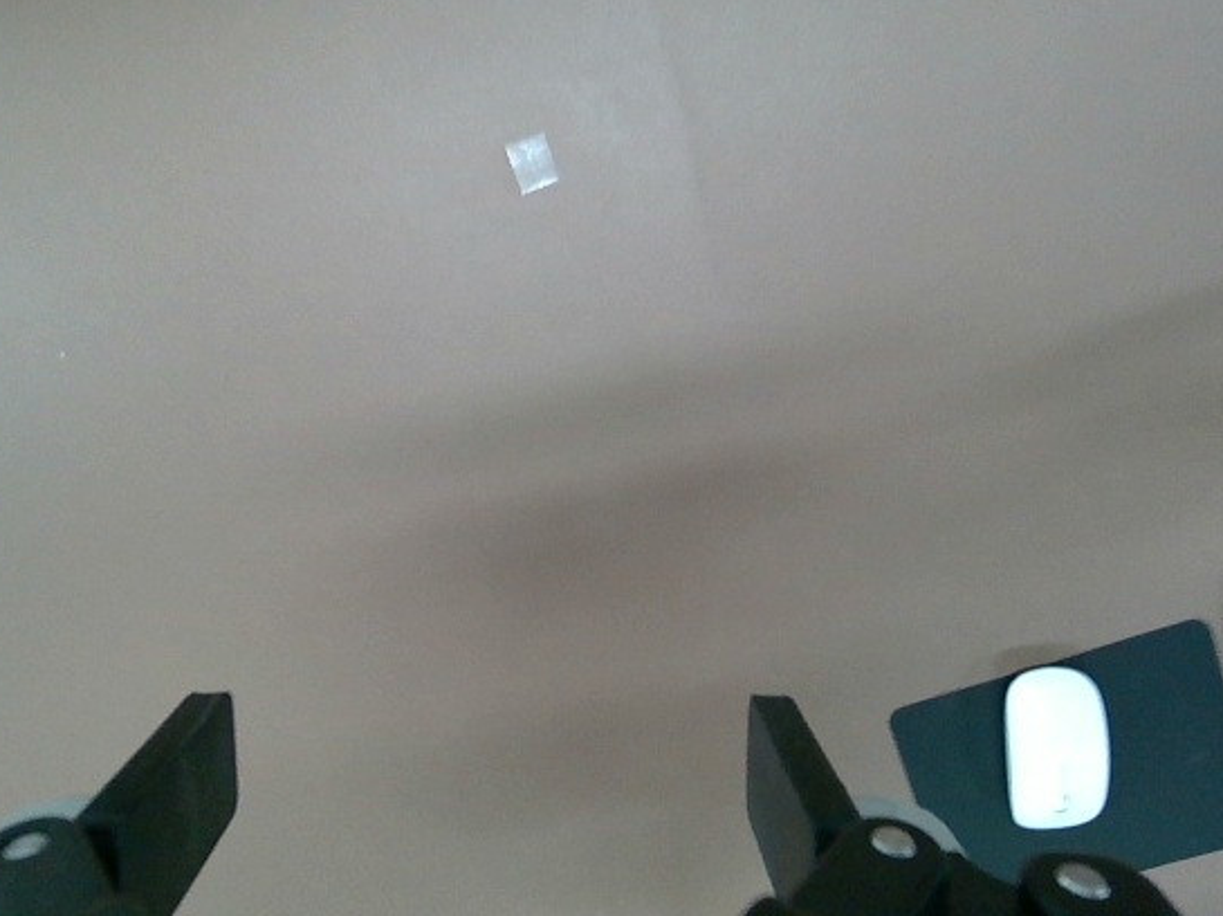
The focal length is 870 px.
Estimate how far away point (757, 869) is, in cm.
58.8
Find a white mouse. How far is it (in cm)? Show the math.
Location: (1058, 726)
Opposite edges: (1058, 667), (1058, 827)
Apparent size = 827 - 667 = 160 px
Actual size: about 10.6 cm
Distance = focal length * actual size / apparent size = 870 * 10.6 / 160 = 57.6 cm
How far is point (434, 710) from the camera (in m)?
0.59
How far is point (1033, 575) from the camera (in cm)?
54.4
